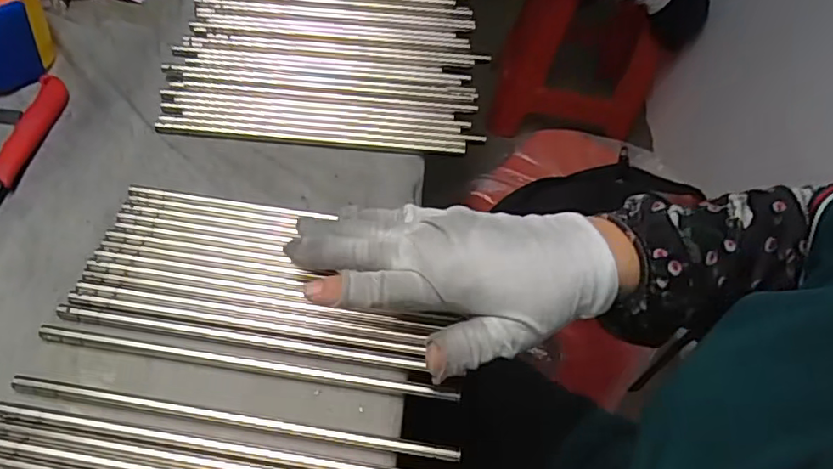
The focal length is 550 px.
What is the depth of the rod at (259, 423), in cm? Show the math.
Edge pixels: (11, 383), (455, 457)
Actual span ≈ 22.9 cm
Span in pixels = √((455 - 11)² + (457 - 383)²) = 450 px
Distance = focal length · actual span / span in pixels = 550 · 22.9 / 450 = 28.0 cm
